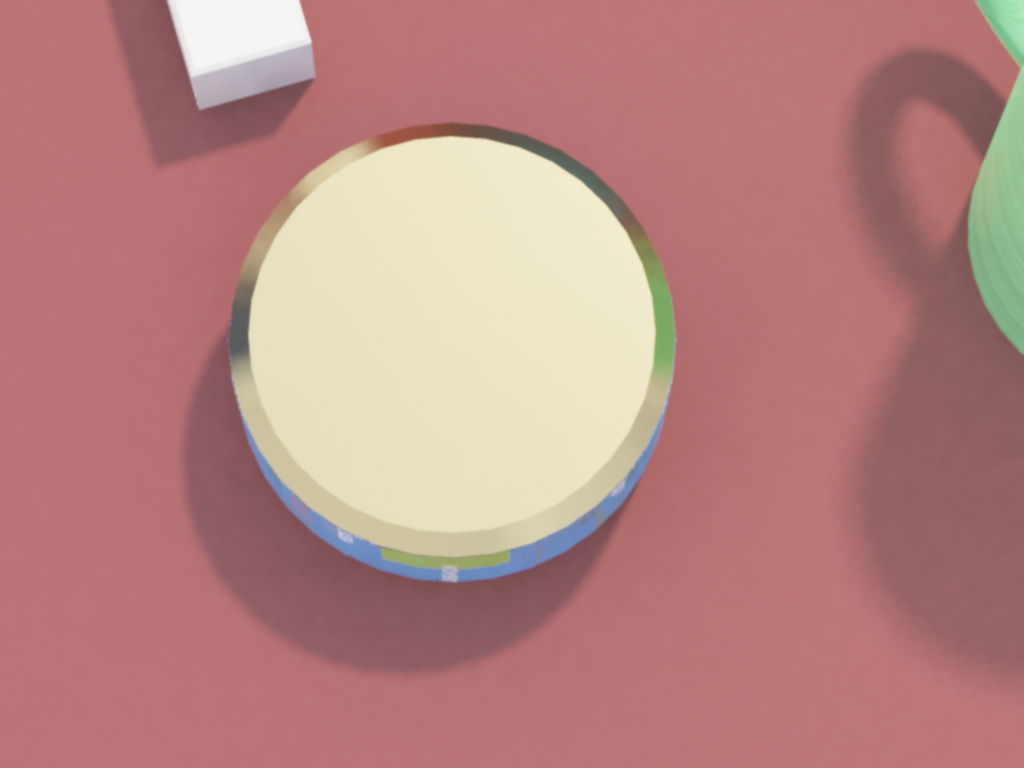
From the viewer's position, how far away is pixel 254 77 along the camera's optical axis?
892 mm

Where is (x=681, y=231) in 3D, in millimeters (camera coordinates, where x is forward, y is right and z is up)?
(898, 34, 30)

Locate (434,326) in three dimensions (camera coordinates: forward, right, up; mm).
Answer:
(858, -15, 11)

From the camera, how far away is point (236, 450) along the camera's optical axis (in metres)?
0.89

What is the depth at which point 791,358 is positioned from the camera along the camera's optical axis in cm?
89.3

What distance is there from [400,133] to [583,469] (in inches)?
2.95

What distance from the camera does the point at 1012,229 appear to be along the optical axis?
2.769 feet

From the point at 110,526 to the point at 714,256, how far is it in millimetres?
131

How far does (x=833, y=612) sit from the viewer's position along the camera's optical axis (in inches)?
34.71

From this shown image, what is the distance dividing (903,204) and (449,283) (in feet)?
0.33

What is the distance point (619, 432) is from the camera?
0.85 m

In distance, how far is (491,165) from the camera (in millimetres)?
864

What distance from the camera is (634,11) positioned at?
2.978 ft

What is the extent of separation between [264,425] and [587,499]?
0.205ft

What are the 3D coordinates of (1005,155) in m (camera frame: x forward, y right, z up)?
(0.834, 0.091, 0.042)

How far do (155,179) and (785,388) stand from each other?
0.13 meters

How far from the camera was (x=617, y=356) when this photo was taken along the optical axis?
857 millimetres

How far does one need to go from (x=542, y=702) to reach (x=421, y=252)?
0.09m
